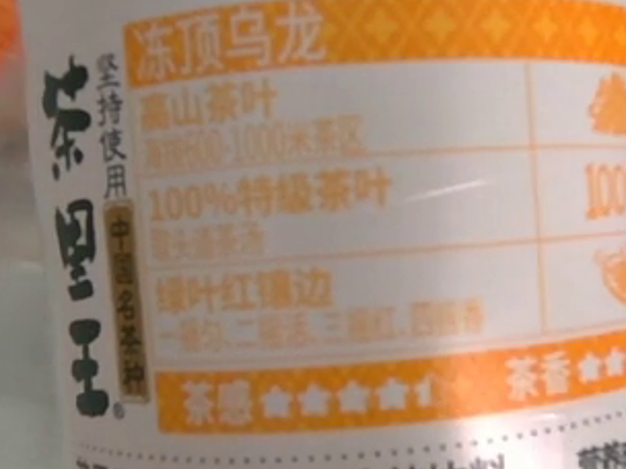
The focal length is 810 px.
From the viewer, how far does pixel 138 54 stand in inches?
2.28

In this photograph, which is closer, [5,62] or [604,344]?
[604,344]

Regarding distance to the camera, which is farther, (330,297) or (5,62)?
(5,62)

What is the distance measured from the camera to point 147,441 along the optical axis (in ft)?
0.190

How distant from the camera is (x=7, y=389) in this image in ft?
0.842

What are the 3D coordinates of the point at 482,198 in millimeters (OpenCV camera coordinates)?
(11, -2, 54)

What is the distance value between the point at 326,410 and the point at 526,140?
0.075ft

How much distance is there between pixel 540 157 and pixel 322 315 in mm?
19

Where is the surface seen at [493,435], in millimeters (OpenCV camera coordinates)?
(12, 14, 53)

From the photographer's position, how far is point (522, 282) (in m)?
0.054

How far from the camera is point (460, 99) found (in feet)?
0.178

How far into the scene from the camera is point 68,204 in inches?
2.46

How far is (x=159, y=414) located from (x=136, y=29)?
2.7 cm

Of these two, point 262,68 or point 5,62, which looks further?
point 5,62

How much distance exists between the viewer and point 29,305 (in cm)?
27.2

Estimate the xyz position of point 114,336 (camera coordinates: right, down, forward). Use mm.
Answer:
(-14, 7, 59)

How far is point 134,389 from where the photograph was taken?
0.192ft

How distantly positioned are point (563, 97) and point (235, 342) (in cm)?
2.8

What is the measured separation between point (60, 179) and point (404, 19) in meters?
0.029

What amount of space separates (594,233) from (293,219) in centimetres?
2.2

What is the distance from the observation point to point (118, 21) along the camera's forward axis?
5.9cm
